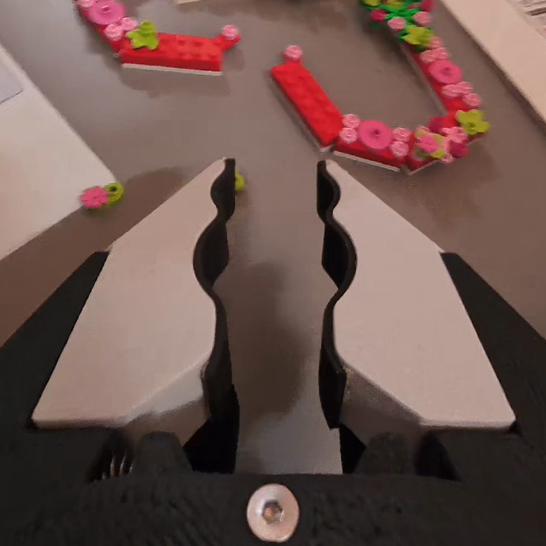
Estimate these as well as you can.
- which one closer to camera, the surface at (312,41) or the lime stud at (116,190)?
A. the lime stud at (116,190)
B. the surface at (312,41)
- A
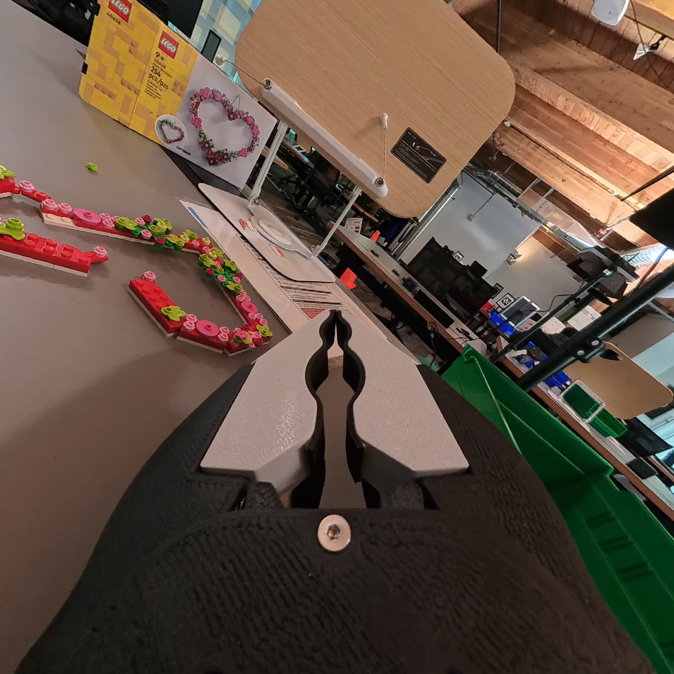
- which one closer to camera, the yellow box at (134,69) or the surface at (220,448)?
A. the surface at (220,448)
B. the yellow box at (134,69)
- A
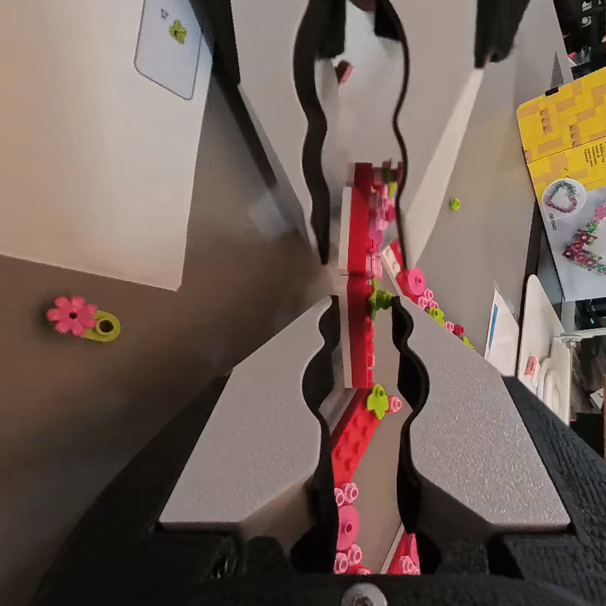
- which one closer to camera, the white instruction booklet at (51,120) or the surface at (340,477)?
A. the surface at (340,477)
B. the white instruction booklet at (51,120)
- B
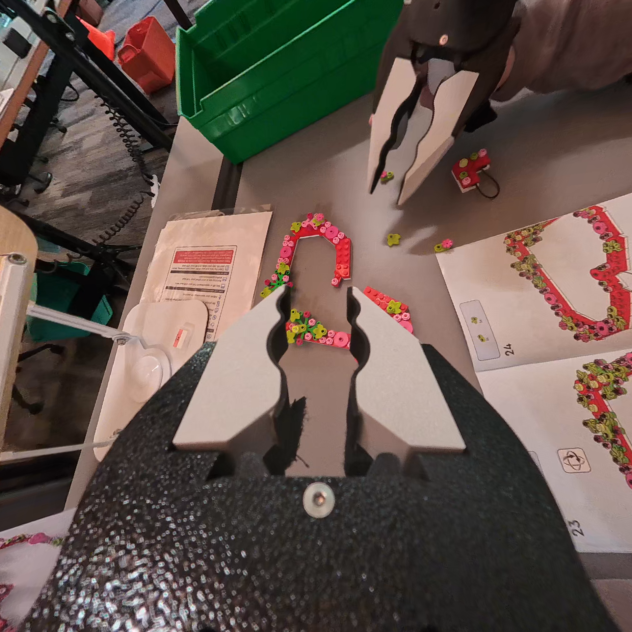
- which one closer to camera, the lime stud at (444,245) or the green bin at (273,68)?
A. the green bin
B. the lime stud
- B
